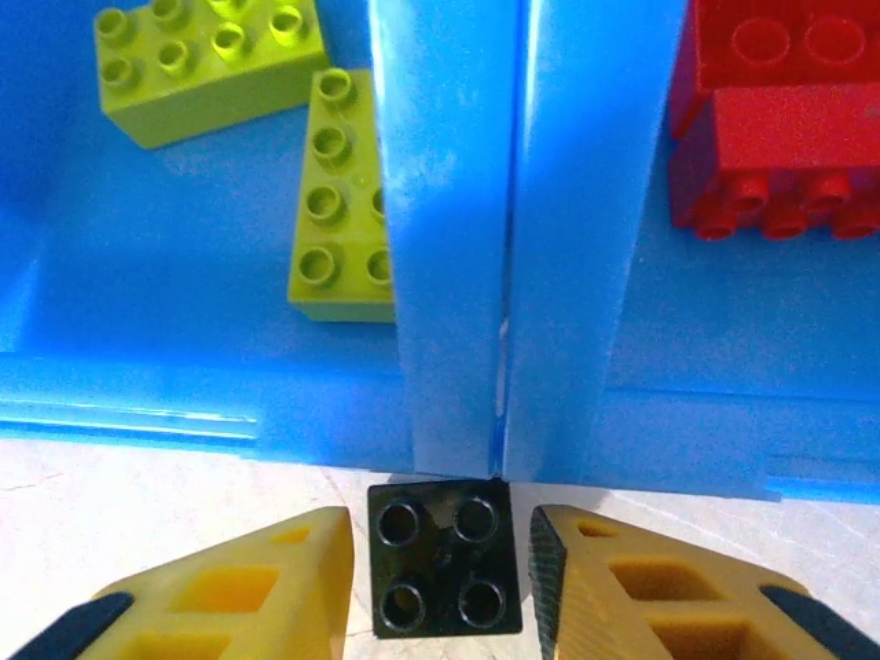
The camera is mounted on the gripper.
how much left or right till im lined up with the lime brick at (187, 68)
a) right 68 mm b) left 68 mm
b
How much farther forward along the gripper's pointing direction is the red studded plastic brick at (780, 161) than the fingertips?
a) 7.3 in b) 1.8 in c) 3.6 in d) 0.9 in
b
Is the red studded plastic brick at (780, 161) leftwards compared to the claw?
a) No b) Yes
a
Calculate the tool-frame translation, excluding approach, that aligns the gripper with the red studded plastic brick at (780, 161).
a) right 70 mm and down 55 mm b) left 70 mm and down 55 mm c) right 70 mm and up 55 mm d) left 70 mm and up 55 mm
c
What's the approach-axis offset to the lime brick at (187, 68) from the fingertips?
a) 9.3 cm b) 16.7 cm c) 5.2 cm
a
